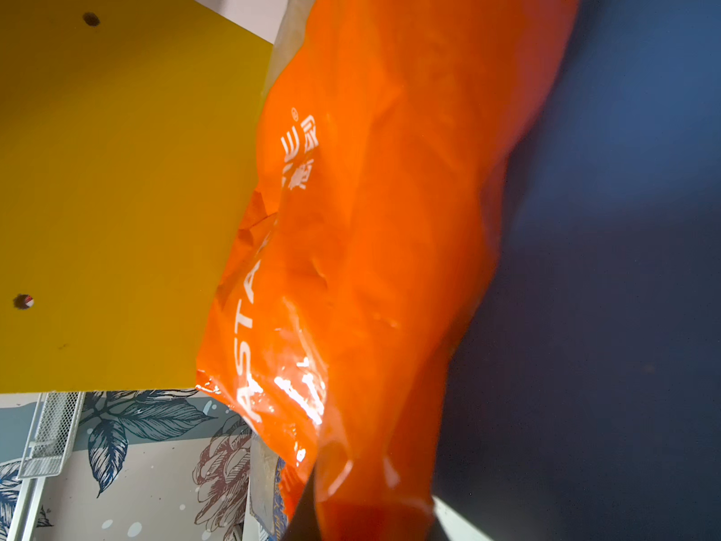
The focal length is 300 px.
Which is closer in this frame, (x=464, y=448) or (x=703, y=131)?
(x=703, y=131)

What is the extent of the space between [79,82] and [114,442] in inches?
28.85

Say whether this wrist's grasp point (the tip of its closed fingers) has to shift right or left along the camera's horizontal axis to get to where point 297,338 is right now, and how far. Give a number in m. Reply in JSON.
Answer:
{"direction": "left", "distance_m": 0.019}

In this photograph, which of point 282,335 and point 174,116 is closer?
point 282,335

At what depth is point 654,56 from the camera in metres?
0.053

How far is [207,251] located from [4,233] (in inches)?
3.01

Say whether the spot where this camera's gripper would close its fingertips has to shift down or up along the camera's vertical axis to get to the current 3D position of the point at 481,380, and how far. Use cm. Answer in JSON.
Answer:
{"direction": "up", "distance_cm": 2.1}

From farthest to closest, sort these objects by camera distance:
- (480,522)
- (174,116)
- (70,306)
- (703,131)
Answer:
(174,116)
(70,306)
(480,522)
(703,131)

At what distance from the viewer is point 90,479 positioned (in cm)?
60.3

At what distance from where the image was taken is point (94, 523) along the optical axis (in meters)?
0.599

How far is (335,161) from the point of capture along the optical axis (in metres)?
0.087

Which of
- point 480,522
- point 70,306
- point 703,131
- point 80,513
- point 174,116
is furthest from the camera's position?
point 80,513

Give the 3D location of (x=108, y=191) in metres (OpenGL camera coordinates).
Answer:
(-0.121, 0.036, -0.147)

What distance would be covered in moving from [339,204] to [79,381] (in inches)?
5.86

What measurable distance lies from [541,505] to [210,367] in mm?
143

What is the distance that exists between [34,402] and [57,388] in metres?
0.666

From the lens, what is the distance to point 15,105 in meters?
0.132

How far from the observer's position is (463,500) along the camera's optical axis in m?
0.084

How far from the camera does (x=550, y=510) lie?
66mm

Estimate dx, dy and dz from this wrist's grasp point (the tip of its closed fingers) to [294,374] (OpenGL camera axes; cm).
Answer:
(-2.1, 1.9, -0.1)

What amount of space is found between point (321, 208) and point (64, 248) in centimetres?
13.1

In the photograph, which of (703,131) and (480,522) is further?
(480,522)

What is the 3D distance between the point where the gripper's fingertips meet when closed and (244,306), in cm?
6.2

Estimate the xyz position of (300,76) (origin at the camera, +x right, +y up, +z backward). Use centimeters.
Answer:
(-2.0, 6.2, -10.3)

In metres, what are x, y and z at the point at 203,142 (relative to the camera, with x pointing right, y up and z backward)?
(-0.087, 0.066, -0.169)

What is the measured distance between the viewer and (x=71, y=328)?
0.458 ft

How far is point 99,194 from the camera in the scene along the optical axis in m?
0.145
